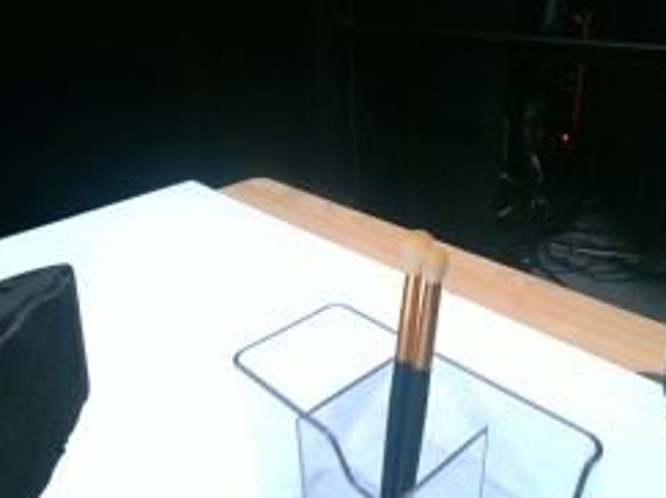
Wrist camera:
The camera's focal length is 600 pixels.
the depth at the organizer @ column 316, row 368? Answer in feet.
Answer:
About 0.9 feet
How far away from the viewer does the surface at column 152, row 307 sit? Answer in feet.
Answer:
About 1.6 feet
Please report the distance between the lens and the surface at column 154, row 102. Answer in feet.
Answer:
About 4.4 feet
Give the 3D distance separating the surface at column 286, row 83 and the surface at column 341, row 343. Answer in feet.
Answer:
About 4.5 feet
